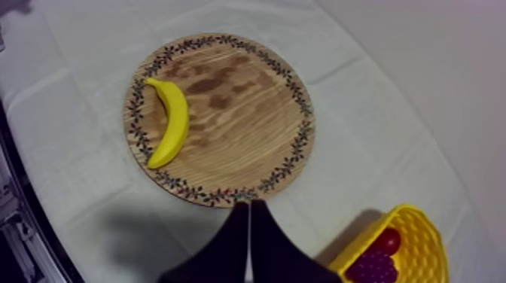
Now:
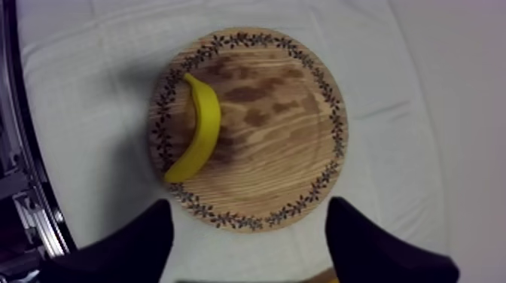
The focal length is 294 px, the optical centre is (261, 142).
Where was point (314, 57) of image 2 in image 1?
[254, 43]
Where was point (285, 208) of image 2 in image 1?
[273, 172]
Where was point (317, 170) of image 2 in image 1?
[292, 132]
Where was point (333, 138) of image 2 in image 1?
[296, 101]
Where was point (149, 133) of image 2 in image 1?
[127, 134]
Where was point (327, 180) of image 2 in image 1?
[305, 138]
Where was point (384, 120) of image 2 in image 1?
[339, 79]
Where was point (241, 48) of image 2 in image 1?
[190, 52]
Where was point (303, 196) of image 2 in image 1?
[288, 158]
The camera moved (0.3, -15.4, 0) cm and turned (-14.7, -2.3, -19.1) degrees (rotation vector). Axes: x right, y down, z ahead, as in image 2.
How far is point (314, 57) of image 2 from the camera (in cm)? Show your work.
Match in image 1: (254, 43)
Lens distortion: small
Corrected for the turn = (254, 43) rotated by (14.7, 2.3, 19.1) degrees = (316, -44)
Parallax in y = -44 - 57 = -101 px
Pixels from centre = -44 - 142 = -186 px
Depth = (focal length × move down - pixels from centre × move ahead) / parallax = (294 × (-15.4) - (-186) × 0) / (-101) = (-4527.6 - 0) / (-101) = -4527.6 / (-101) = 44.8 cm
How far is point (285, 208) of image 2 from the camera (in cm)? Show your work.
Match in image 1: (273, 172)
Lens distortion: small
Corrected for the turn = (273, 172) rotated by (14.7, 2.3, 19.1) degrees = (287, 102)
Parallax in y = 102 - 208 = -106 px
Pixels from centre = 102 - 142 = -40 px
Depth = (focal length × move down - pixels from centre × move ahead) / parallax = (294 × (-15.4) - (-40) × 0) / (-106) = (-4527.6 - 0) / (-106) = -4527.6 / (-106) = 42.7 cm
